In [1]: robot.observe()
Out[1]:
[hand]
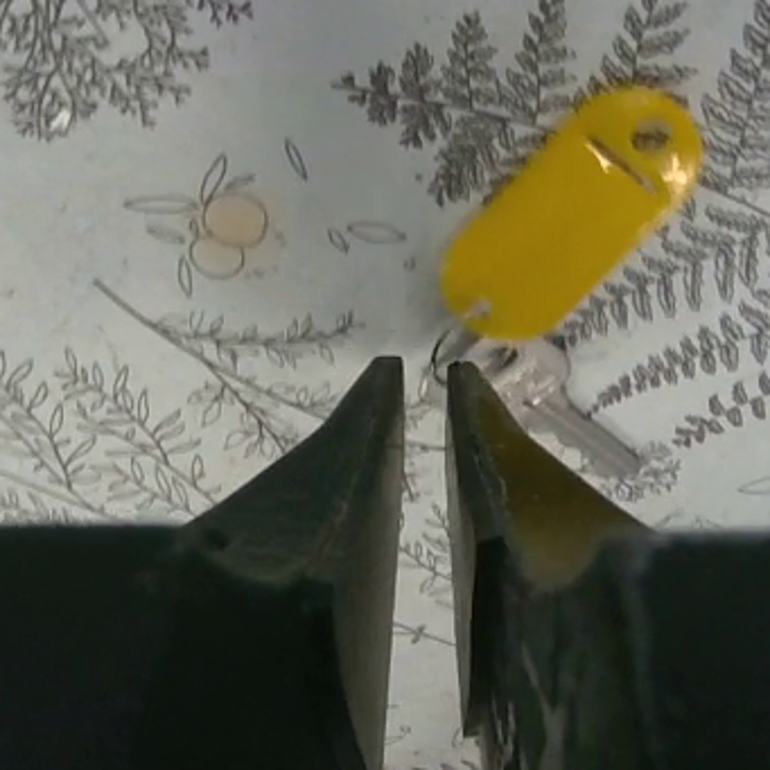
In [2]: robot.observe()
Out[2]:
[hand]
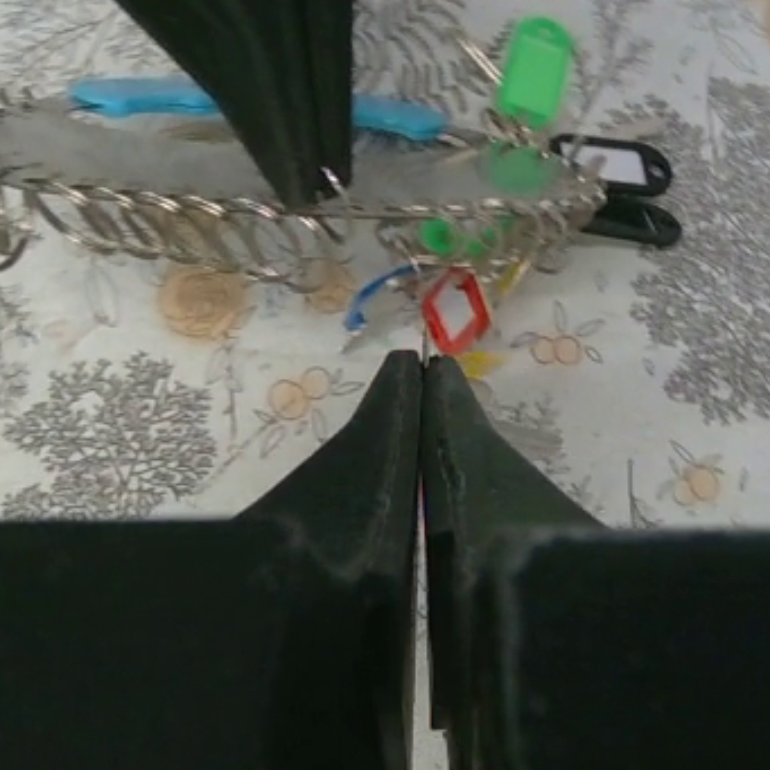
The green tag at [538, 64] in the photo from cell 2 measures 0.023 m across.
